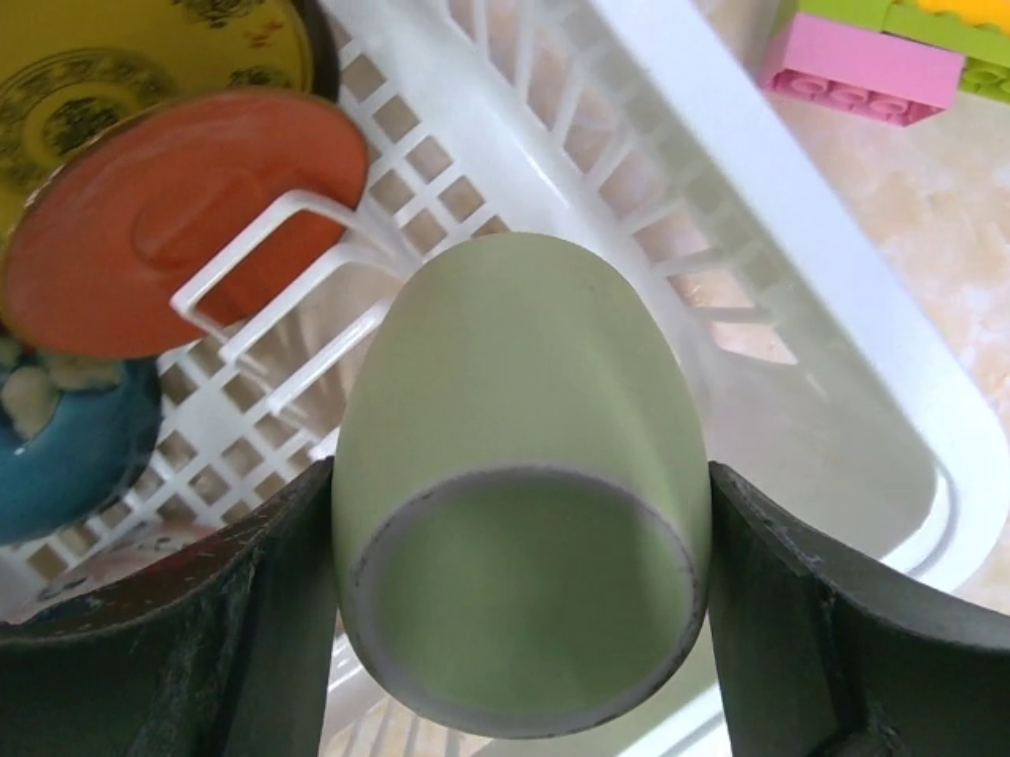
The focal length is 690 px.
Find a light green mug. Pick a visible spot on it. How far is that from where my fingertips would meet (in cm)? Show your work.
Where the fingertips would meet: at (531, 477), depth ≈ 14.9 cm
Light green mug: at (523, 516), depth ≈ 9.9 cm
Forward = object depth − fingertip depth = 9.9 − 14.9 = -5.0 cm
Right of the fingertips ≈ 0.0 cm
Down from the fingertips ≈ -0.1 cm
Straight-line distance = √(forward² + right² + down²) = √((-5.0)² + 0.0² + (-0.1)²) = 5.0 cm
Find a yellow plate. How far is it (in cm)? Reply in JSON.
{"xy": [11, 74], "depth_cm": 16.8}
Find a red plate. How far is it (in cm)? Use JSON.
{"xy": [161, 190], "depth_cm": 19.3}
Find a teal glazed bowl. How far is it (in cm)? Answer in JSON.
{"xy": [16, 426], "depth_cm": 22.9}
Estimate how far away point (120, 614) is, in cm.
7.0
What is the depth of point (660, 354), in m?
0.129
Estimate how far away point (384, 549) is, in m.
0.099
